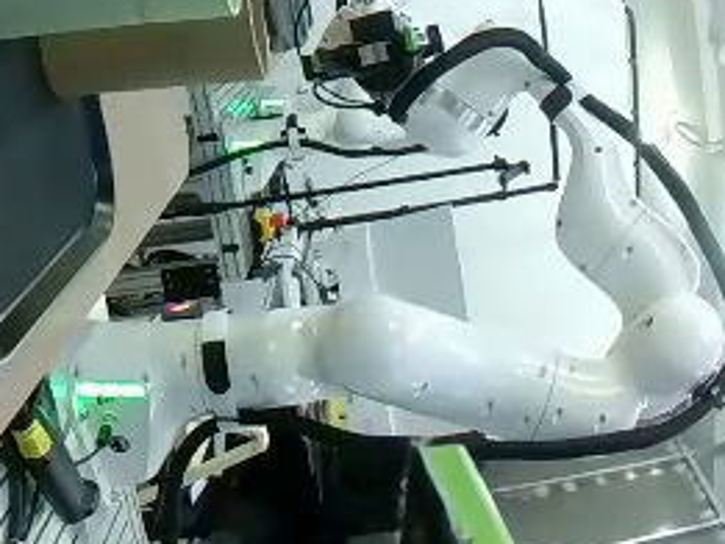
From this vantage point, how far off is the spot at pixel (68,265)? Round it.
Answer: Approx. 70 centimetres.
Please estimate how far the spot at pixel (643,489) lies from the spot at pixel (68,265). Round it.
Answer: Approx. 374 centimetres.
How far does the camera sit from the spot at pixel (676,81)? Round it.
Answer: Approx. 441 centimetres.
Find the distance between the spot at pixel (273,331) and the camera. Round it.
Answer: Approx. 106 centimetres.
closest to cam between the spot at pixel (15,328) and the spot at pixel (643,489)?
Answer: The spot at pixel (15,328).
The spot at pixel (390,370) vs the spot at pixel (670,537), which is nearer the lens?
Answer: The spot at pixel (390,370).
Could you work out the distance between the spot at pixel (676,81) and the spot at pixel (390,370)? Round it.
Answer: Approx. 379 centimetres.
what is distance between the spot at pixel (670,537) and the spot at pixel (15,328)
Round it.
Answer: Approx. 383 centimetres.
